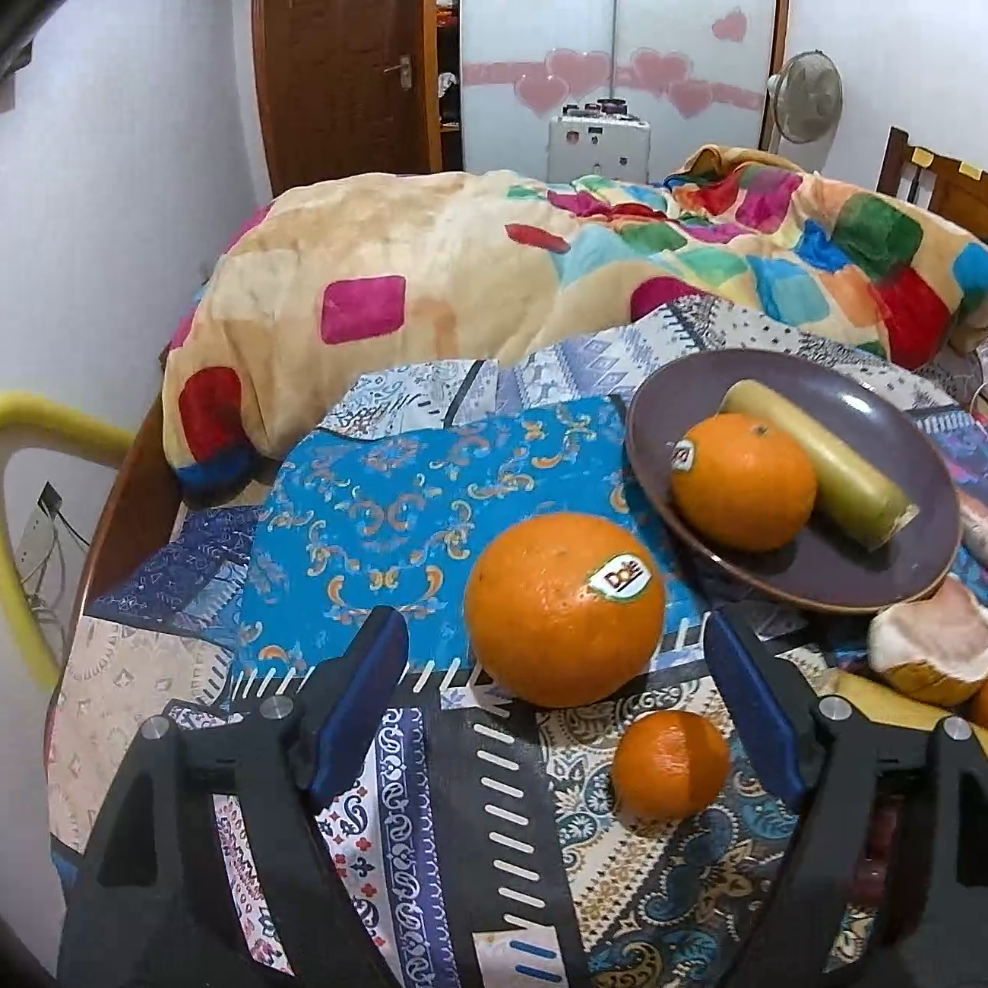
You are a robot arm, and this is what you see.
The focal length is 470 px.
If claim one is that the big Dole orange seen at x=564, y=609 is narrower than the small tangerine seen at x=670, y=764 and claim two is that the big Dole orange seen at x=564, y=609 is wider than the small tangerine seen at x=670, y=764, which is accurate, claim one or claim two?
claim two

Which word should go in the gap of 'in real life, the small tangerine seen at x=670, y=764 is ___ than the big Dole orange seen at x=564, y=609', smaller or bigger?
smaller

Would the small tangerine seen at x=670, y=764 mostly fit inside a crop of the image's left half?
no

